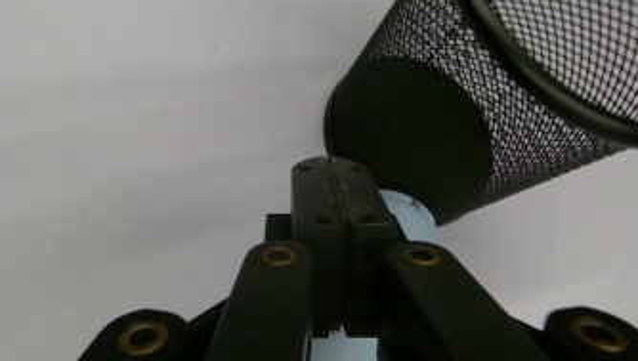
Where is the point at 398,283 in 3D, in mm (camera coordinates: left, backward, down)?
(-13, -68, 17)

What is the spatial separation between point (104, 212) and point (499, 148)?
134 millimetres

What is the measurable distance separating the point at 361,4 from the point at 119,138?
5.43 inches

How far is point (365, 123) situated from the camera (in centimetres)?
15.1

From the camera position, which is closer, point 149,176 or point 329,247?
point 329,247

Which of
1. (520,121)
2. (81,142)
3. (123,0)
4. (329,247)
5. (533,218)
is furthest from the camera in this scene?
(533,218)

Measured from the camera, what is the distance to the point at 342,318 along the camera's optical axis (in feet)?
0.28

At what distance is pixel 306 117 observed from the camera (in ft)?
0.61

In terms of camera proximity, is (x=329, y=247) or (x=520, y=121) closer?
(x=329, y=247)

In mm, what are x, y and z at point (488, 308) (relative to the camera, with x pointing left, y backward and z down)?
(-25, -61, 19)

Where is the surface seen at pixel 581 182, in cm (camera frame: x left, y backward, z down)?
(-13.7, -22.3, 0.1)

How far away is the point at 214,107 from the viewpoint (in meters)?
0.17

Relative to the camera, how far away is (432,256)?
75 mm

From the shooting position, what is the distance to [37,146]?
147 mm

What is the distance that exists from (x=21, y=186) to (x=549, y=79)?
164mm

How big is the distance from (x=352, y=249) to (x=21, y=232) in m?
0.12

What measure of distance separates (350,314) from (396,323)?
0.01m

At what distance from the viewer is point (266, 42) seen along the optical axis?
193mm

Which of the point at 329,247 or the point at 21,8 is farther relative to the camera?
the point at 21,8

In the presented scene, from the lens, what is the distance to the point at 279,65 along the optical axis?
0.626 feet

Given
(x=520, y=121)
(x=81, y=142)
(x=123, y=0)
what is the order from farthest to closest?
1. (x=123, y=0)
2. (x=81, y=142)
3. (x=520, y=121)

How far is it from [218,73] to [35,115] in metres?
0.07

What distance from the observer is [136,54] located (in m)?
0.17
